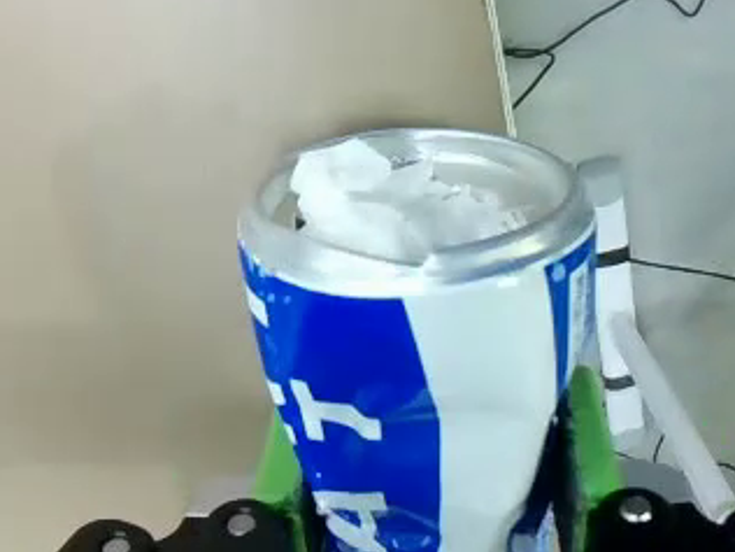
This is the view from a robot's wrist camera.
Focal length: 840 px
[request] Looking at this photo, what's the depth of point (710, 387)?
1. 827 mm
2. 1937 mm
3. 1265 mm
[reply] 3
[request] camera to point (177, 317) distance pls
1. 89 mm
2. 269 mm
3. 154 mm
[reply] 3
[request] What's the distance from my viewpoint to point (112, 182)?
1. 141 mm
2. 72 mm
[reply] 1
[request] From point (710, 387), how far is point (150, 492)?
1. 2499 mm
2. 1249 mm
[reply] 2
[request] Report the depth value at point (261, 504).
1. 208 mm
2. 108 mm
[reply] 2
